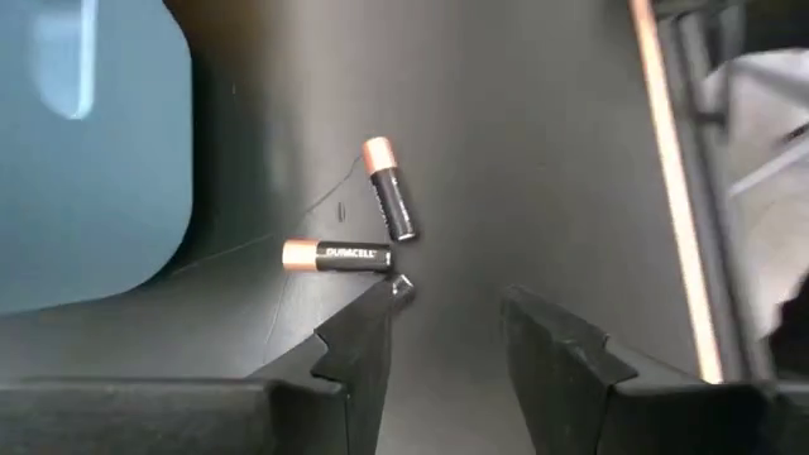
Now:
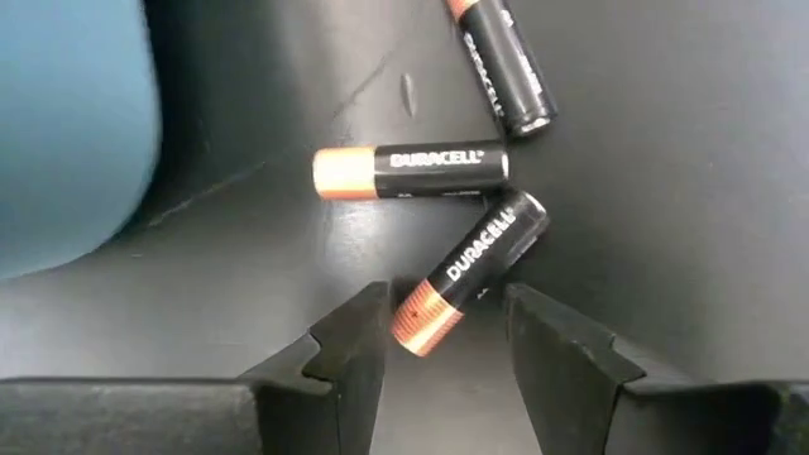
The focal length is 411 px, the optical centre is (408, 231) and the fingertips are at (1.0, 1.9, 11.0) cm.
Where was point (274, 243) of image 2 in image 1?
[250, 294]
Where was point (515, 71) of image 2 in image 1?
[396, 207]
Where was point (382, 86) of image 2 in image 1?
[327, 206]
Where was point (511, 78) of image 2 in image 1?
[394, 211]
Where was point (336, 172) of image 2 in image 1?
[295, 253]
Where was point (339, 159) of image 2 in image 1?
[298, 246]
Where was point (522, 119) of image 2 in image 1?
[399, 233]
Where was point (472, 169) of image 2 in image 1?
[370, 259]
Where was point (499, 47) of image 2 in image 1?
[390, 194]
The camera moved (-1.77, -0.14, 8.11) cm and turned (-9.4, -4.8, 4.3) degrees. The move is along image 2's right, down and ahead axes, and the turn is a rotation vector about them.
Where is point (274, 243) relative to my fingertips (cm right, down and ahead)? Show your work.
Match in image 1: (250, 294)
Lens distortion: small, but the point shifts too little to triangulate reliably
Depth by eye ~ 12.3 cm
Right of the camera = (x - centre x) * depth / focal length = (274 - 408) * 12.3 / 411 = -4.0 cm
Down from the camera = (y - centre y) * depth / focal length = (243 - 231) * 12.3 / 411 = 0.4 cm
From the fingertips = (right, down, depth) - fingertips = (-4.0, 0.4, 12.3) - (1.0, 1.9, 11.0) = (-5.0, -1.5, 1.3) cm
Is that point where the fingertips would close? no
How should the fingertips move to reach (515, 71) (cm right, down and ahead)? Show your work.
Match in image 1: (396, 207)
Lens distortion: small
With the camera's turn undone = (396, 207) rotated by (9.4, 4.8, -4.3) degrees = (426, 138)
Shift in x = 426 - 515 = -89 px
Pixels from centre = 426 - 408 = 18 px
Depth = (focal length * move right - pixels from centre * move ahead) / shift = (411 * (-1.77) - 18 * 8.11) / (-89) = (-727.47 - 145.98) / (-89) = -873.45 / (-89) = 9.8 cm
Right of the camera = (x - centre x) * depth / focal length = (515 - 408) * 9.8 / 411 = 2.6 cm
Down from the camera = (y - centre y) * depth / focal length = (71 - 231) * 9.8 / 411 = -3.8 cm
From the fingertips = (right, down, depth) - fingertips = (2.6, -3.8, 9.8) - (1.0, 1.9, 11.0) = (1.6, -5.7, -1.2) cm
Is that point where the fingertips would close? no
